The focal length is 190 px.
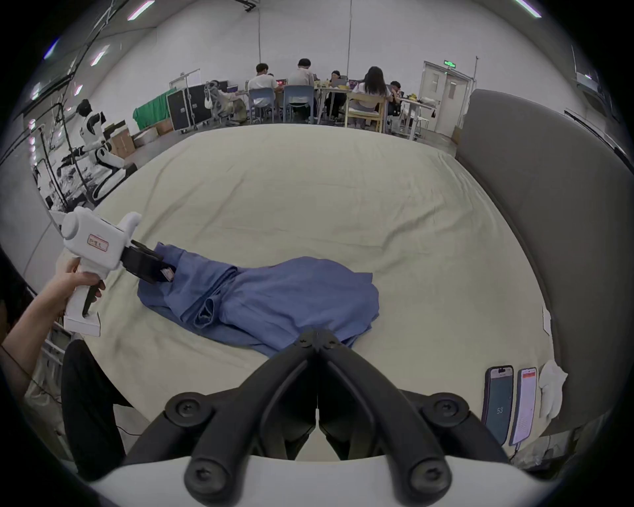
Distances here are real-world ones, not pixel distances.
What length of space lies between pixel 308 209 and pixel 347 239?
0.13m

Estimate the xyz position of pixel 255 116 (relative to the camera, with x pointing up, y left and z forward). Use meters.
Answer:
(2.909, 1.297, 3.166)

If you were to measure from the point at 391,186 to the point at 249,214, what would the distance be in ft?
1.38

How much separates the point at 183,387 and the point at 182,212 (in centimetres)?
43.9

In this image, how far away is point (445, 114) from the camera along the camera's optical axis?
3.75m

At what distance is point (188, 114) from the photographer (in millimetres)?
3184

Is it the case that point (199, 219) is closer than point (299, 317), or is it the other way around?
point (299, 317)

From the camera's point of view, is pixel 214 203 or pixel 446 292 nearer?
pixel 446 292

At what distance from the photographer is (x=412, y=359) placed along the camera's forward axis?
22.5cm

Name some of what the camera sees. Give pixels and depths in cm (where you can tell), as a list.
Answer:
- shirt (274,294): 24.8 cm
- white cloth (552,388)
- grey headboard (548,223)

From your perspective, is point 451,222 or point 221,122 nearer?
point 451,222

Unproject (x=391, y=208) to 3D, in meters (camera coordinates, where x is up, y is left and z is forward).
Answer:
(0.118, -0.191, 0.454)

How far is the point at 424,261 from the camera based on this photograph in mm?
344

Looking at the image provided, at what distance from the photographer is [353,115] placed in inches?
88.37

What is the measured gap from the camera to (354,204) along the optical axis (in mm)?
458

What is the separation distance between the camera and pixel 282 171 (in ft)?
1.88

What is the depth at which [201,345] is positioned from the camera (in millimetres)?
227

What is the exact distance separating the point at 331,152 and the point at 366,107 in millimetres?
2383
